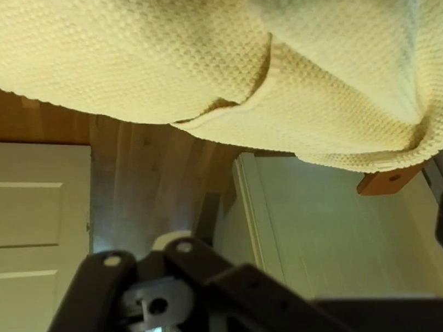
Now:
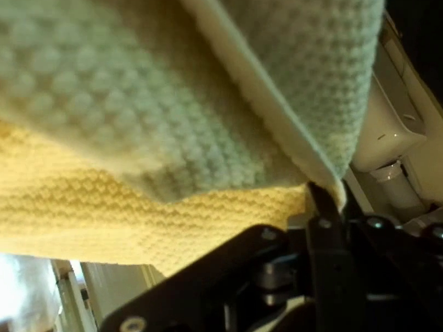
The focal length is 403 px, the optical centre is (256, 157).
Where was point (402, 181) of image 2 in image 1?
out of view
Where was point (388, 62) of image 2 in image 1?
out of view
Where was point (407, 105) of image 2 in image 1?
out of view
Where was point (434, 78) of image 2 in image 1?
out of view
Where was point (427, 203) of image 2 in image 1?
out of view
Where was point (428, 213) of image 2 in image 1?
out of view
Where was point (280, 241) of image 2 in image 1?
on the gripper
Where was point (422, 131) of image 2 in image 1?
out of view
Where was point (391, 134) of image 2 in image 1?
out of view
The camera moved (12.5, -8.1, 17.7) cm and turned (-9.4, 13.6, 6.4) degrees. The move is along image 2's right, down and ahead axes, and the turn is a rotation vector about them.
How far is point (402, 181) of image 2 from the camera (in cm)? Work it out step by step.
Same point in image 1: out of view, so can't triangulate
Depth ≈ 216.6 cm
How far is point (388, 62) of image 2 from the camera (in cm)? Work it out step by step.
Same point in image 1: out of view, so can't triangulate
Depth ≈ 226.5 cm
